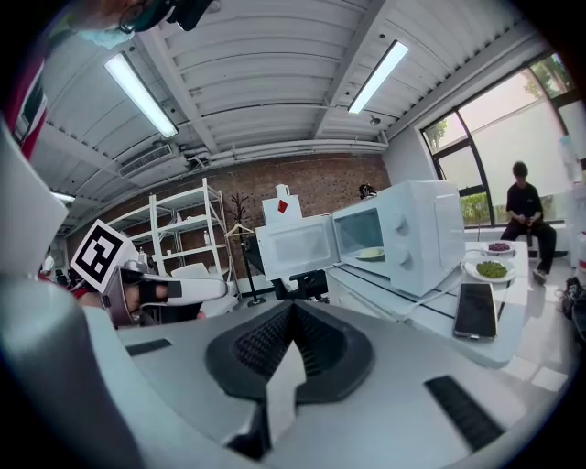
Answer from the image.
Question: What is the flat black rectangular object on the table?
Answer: A smartphone

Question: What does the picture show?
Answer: A wide-angle gripper view of a room with an open white microwave, plates of food and a phone on a table, white shelves, and a person sitting by a window.

Question: Are the camera and the plate near (370, 254) less than 0.75 m apart? (Y/N)
Answer: Y.

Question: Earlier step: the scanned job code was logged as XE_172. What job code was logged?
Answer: XE_172

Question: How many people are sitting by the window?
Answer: One

